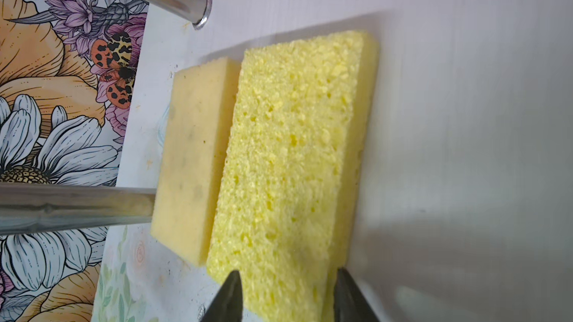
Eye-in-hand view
[request] teleop check: sideways distance from claw to the thick yellow sponge at (283, 222)?
[reply] 3 mm left
[request] How far ahead along the tool axis is the thick yellow sponge at (283, 222) from the TCP?
A) 24 mm B) 52 mm
[reply] A
